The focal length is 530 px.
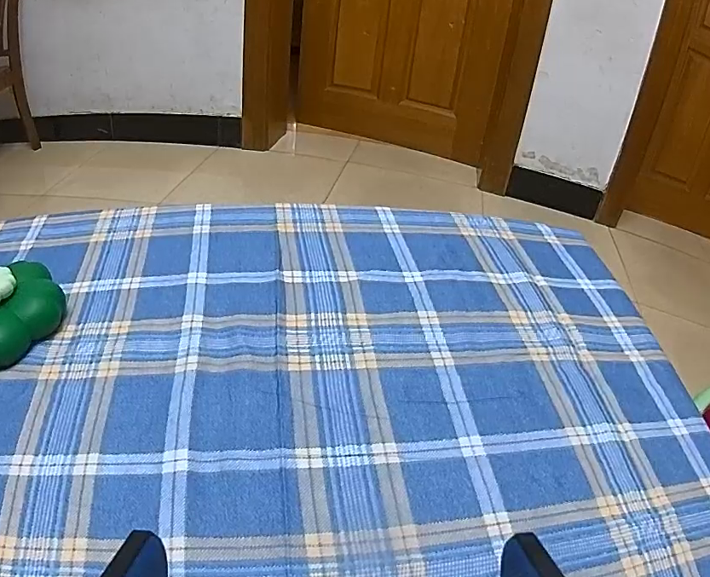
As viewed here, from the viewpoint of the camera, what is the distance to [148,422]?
0.253 metres

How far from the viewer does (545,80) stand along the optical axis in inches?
62.53

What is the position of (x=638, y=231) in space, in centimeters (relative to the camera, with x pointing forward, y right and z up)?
(185.0, 110.6, 27.3)

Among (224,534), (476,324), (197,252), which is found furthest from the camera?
(197,252)

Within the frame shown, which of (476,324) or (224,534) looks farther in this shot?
(476,324)

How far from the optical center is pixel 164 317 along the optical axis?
12.60 inches

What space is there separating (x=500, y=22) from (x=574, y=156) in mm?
550

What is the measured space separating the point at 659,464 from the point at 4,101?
8.479 feet

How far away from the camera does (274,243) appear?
1.312 feet

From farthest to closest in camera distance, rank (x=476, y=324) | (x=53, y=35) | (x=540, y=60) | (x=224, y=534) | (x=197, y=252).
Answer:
(x=53, y=35)
(x=540, y=60)
(x=197, y=252)
(x=476, y=324)
(x=224, y=534)

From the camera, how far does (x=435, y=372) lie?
30.5cm

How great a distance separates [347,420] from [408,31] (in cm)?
191.3

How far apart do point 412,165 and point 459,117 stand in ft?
0.916

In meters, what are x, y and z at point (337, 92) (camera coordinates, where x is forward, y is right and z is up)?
(2.062, -0.064, 0.816)

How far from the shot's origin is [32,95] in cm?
188.9

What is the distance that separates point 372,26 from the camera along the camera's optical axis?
1875 mm

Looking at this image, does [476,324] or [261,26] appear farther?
[261,26]

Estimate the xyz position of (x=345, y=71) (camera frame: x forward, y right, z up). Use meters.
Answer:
(2.012, -0.032, 0.894)

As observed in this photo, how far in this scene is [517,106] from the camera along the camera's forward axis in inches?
65.71

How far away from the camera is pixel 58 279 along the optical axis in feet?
1.138

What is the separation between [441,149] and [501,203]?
15.50 inches

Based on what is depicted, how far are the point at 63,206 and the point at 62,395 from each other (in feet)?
5.150

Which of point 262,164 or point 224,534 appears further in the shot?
point 262,164
